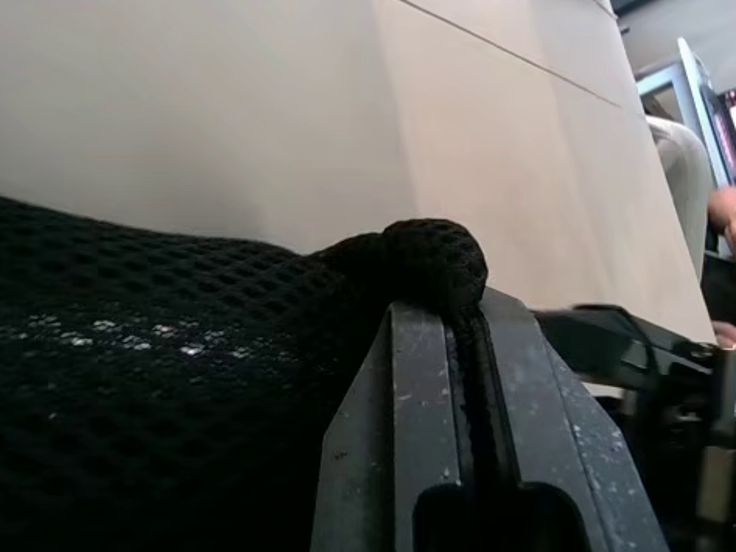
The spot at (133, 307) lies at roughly 8.7 cm from the camera.
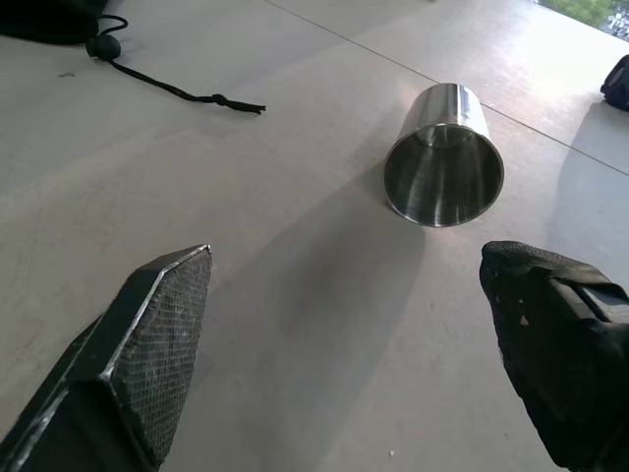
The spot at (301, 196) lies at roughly 19.5 cm from the camera.
